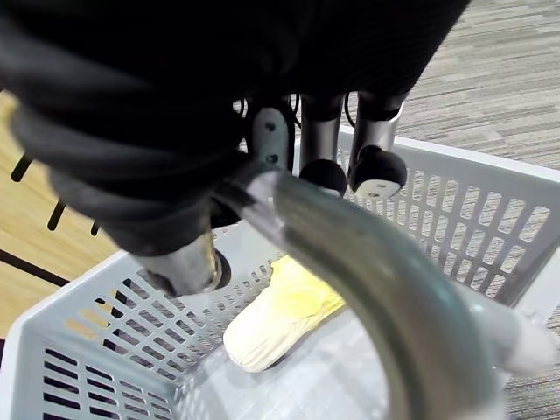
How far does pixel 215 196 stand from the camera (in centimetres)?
8.0

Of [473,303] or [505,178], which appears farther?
[505,178]

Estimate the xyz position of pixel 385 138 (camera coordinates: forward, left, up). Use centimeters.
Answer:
(10.9, -4.6, 3.4)

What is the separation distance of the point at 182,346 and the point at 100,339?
87 millimetres

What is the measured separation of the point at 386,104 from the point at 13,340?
0.973 feet

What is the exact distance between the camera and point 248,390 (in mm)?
300

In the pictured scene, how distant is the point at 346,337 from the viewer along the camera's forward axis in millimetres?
296

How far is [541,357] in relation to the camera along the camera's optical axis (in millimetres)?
66

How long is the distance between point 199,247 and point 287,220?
28 millimetres

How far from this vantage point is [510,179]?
176 mm

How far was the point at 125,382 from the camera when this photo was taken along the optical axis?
271 mm

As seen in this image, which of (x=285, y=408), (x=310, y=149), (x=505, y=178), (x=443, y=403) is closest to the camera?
(x=443, y=403)

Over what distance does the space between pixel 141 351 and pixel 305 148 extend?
28.3cm

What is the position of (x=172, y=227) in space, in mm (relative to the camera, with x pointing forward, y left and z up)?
(65, 25, -2)

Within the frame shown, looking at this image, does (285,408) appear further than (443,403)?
Yes

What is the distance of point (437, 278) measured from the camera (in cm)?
5.7

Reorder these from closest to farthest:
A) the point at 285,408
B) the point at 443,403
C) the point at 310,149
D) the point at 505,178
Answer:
1. the point at 443,403
2. the point at 310,149
3. the point at 505,178
4. the point at 285,408

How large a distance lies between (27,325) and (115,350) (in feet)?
0.268

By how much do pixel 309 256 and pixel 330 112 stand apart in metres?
0.058

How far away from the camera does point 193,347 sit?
31.6 centimetres

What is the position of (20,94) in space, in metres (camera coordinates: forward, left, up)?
(0.045, 0.044, 0.022)

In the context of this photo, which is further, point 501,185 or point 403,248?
point 501,185

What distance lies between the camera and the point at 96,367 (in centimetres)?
24.8
